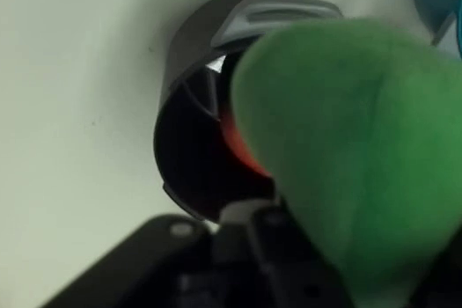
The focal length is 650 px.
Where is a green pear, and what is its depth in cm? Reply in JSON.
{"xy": [373, 135], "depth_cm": 12.0}
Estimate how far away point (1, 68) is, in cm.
38.4
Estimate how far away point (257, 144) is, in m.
0.139
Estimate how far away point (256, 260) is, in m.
0.112
